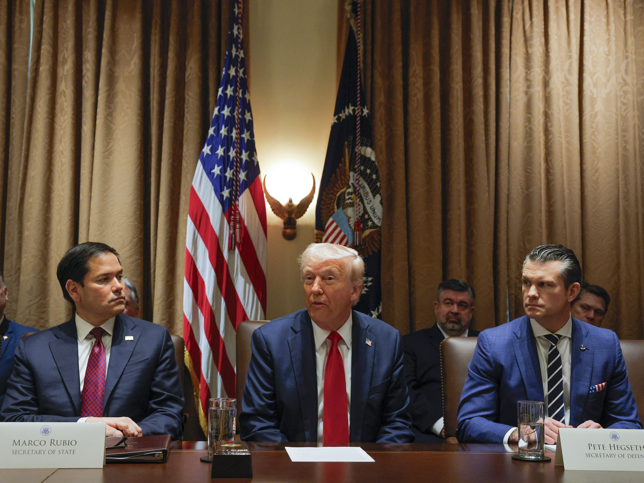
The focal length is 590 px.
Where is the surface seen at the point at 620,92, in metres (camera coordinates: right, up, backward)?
(2.16, 1.08, -4.31)

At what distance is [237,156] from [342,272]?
1.68 meters

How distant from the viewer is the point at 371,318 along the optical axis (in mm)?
2708

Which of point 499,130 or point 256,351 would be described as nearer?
point 256,351

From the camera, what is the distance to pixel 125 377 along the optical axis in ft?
8.38

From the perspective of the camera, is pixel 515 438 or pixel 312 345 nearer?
pixel 515 438

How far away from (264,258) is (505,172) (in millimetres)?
1809

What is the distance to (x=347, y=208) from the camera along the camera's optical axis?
4014mm

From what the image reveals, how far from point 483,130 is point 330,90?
1.15m

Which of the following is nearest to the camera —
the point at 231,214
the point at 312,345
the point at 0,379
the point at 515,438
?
the point at 515,438

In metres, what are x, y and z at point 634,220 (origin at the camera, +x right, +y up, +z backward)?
(2.22, 0.15, -4.24)

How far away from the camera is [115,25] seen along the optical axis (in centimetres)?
407

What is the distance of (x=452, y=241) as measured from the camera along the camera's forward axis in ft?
13.5

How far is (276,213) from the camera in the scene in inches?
167

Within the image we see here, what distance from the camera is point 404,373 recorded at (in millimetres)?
3082

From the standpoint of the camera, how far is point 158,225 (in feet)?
13.0

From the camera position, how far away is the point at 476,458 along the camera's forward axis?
1744 mm

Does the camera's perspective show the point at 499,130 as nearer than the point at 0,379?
No

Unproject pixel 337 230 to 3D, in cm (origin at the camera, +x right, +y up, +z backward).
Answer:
(11, 8, -400)

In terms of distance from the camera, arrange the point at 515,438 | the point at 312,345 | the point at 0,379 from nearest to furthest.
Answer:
the point at 515,438
the point at 312,345
the point at 0,379

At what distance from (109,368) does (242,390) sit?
85cm

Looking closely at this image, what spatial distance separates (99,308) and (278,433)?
98cm

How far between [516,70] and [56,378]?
358cm
